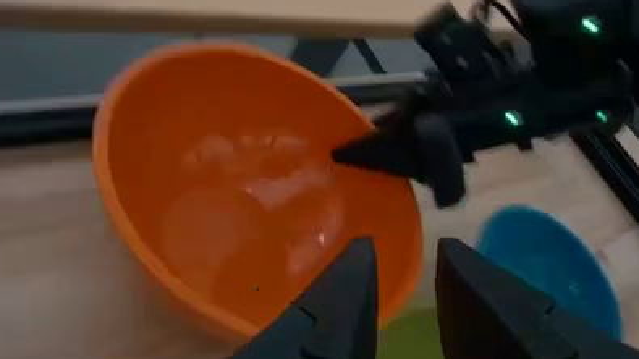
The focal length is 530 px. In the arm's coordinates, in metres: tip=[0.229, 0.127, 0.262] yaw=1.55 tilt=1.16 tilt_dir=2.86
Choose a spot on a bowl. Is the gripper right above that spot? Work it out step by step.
Bowl: pixel (233, 225)
Where the gripper would land: below the image
Gap right in the image ≈ 0.015 m
Gap up in the image ≈ 0.177 m
Image right, in the arm's axes = (cos(yaw), sin(yaw)) = (cos(1.55), sin(1.55)) = (0.021, 1.000)
Image up, in the arm's axes = (-sin(yaw), cos(yaw)) = (-1.000, 0.021)
Move = gap right × image right + gap up × image up = 0.015 × (0.021, 1.000) + 0.177 × (-1.000, 0.021) = (-0.177, 0.019) m
Goal = tip + move = (0.229, 0.127) + (-0.177, 0.019) = (0.052, 0.146) m
Length of the move = √((-0.177)² + 0.019²) = 0.178 m
Lined up (within 0.02 m)? 0.178 ≥ 0.02, so no
